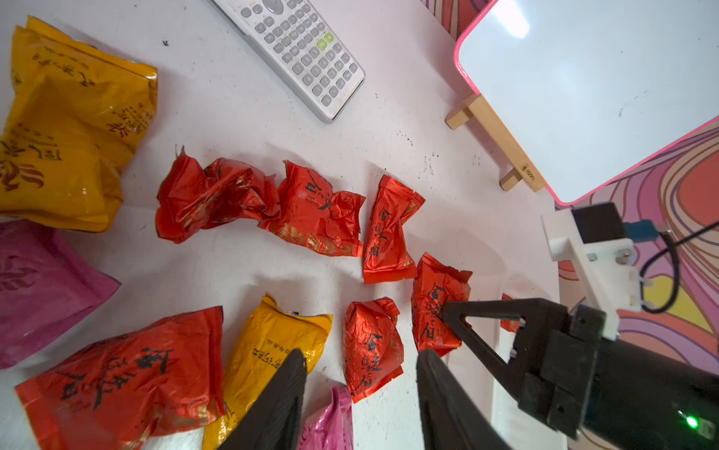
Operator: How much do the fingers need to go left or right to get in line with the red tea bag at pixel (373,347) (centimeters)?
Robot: Right 1.1 cm
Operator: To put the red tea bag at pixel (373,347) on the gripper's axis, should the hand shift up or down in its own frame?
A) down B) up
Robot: A
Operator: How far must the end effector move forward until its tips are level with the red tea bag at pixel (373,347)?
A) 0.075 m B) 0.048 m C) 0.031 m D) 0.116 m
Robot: A
